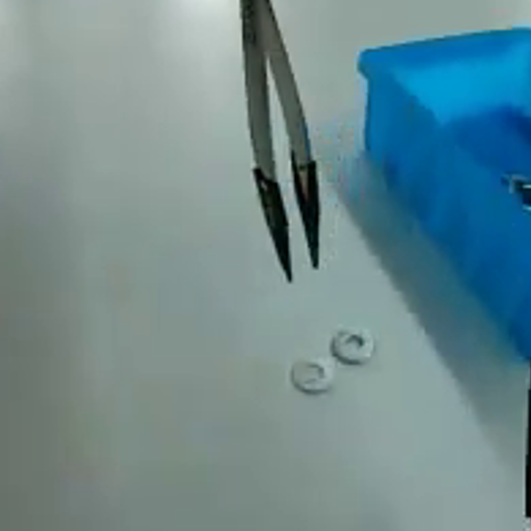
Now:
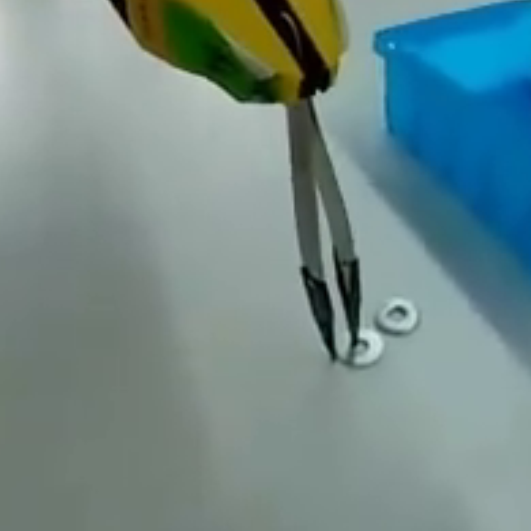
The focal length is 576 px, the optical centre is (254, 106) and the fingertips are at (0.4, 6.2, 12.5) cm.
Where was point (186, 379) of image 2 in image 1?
[145, 384]
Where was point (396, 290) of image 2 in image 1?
[355, 319]
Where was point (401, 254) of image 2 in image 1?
[364, 281]
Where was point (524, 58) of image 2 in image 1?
[508, 89]
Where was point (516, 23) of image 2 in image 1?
[503, 53]
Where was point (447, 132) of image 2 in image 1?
[423, 163]
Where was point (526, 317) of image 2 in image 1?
[482, 361]
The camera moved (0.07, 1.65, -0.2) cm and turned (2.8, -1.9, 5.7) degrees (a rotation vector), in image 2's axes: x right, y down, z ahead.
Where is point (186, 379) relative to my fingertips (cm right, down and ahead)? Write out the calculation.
Match in image 1: (145, 384)
Lens distortion: too large to triangulate
Estimated depth ≈ 17.6 cm
Right of the camera ≈ -2.3 cm
Down from the camera ≈ 9.1 cm
Offset = (right, down, depth) − fingertips = (-2.3, 9.1, 17.6) − (0.4, 6.2, 12.5) = (-2.7, 2.9, 5.1) cm
Is that point where the fingertips would close? no
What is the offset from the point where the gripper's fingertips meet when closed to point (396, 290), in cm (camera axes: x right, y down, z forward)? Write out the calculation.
Match in image 1: (355, 319)
Lens distortion: large, but it has little effect on this depth
Without the rotation = (355, 319) rotated by (-2.8, 1.9, -5.7) degrees = (400, 341)
Disparity in y = 341 − 290 = 51 px
Pixels from centre = 341 − 106 = 235 px
Depth = (focal length × move down − pixels from centre × move ahead) ÷ disparity = (576 × 1.65 − 235 × (-0.2)) ÷ 51 = (950.4 − (-47)) ÷ 51 = 997.4 ÷ 51 = 19.6 cm
Right of the camera ≈ 5.1 cm
Down from the camera ≈ 6.6 cm
Offset = (right, down, depth) − fingertips = (5.1, 6.6, 19.6) − (0.4, 6.2, 12.5) = (4.7, 0.4, 7.1) cm
Is that point where the fingertips would close? no
